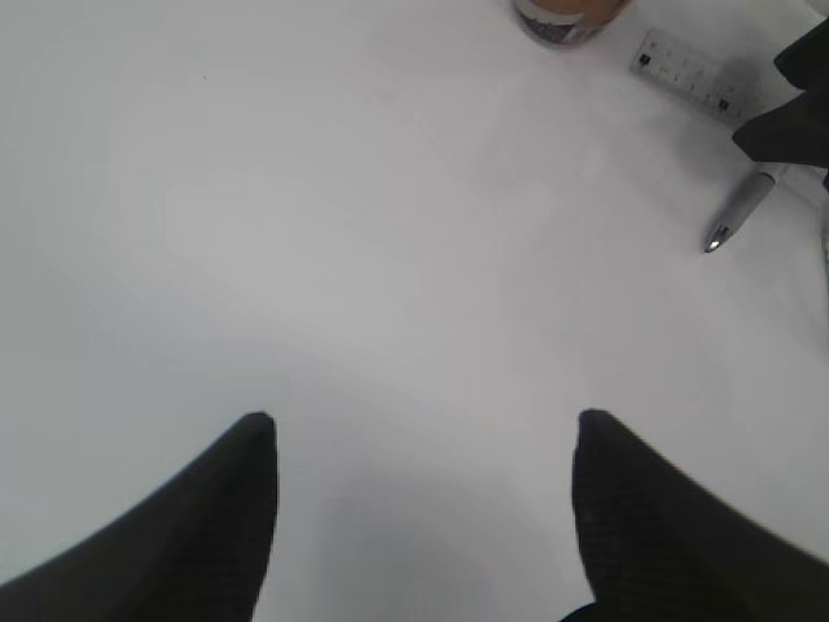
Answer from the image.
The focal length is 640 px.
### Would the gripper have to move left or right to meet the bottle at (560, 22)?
Right.

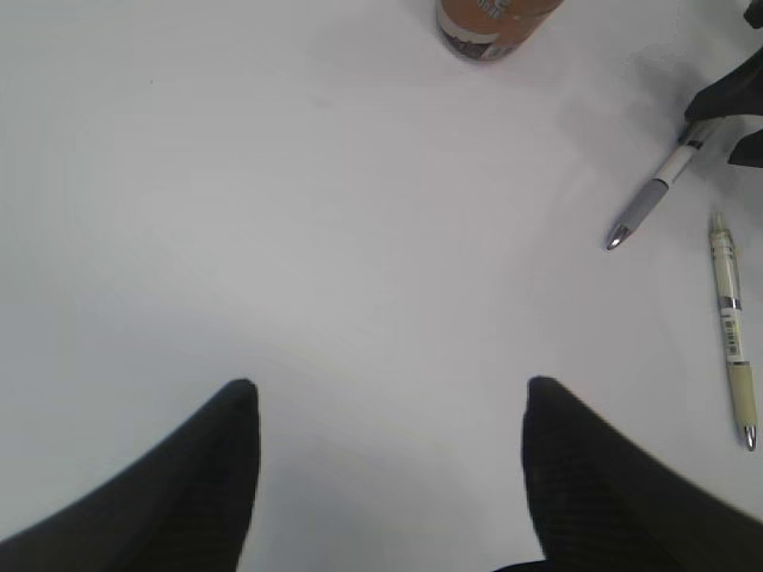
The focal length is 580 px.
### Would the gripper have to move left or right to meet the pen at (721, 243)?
Right.

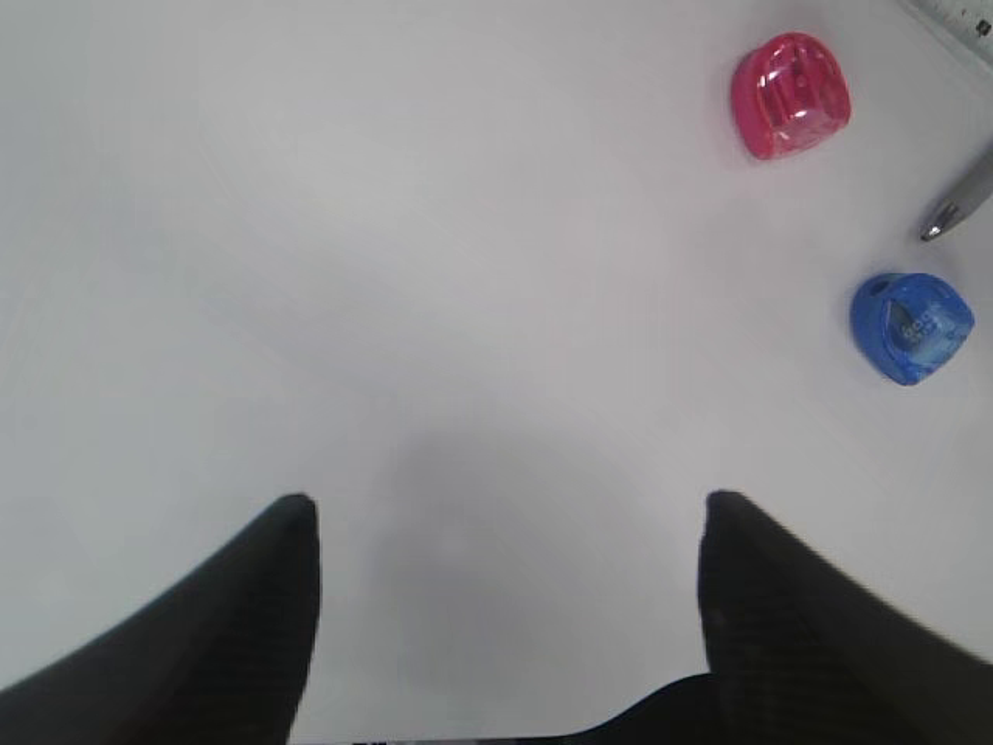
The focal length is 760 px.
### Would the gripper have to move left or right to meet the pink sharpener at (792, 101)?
Right.

